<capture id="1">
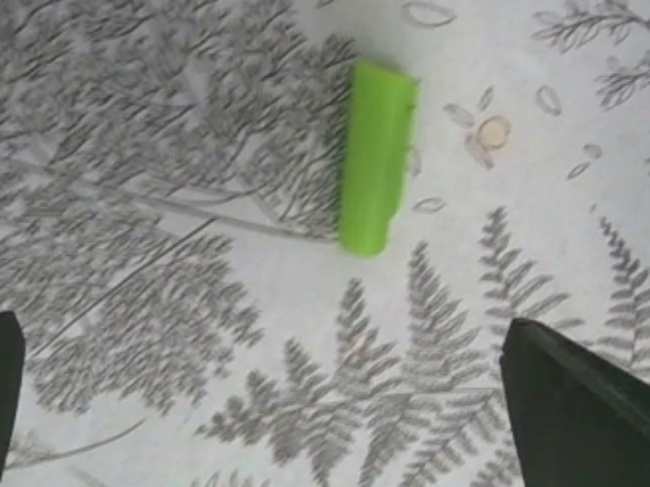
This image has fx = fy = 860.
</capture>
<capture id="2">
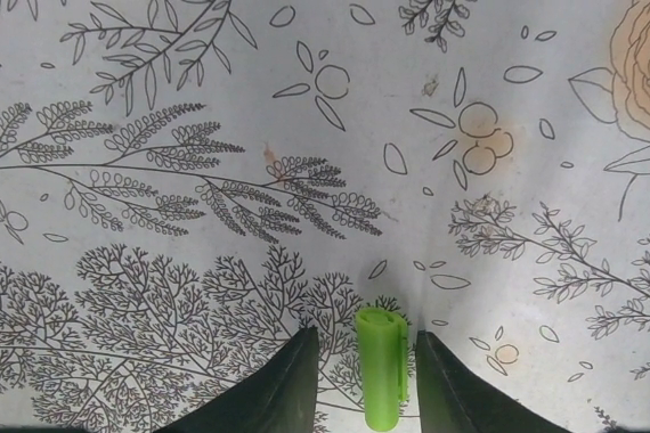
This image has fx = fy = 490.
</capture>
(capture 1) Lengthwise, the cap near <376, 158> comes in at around 42 millimetres.
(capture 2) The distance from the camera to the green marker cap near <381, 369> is 146 millimetres.
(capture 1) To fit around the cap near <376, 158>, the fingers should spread 14 millimetres.
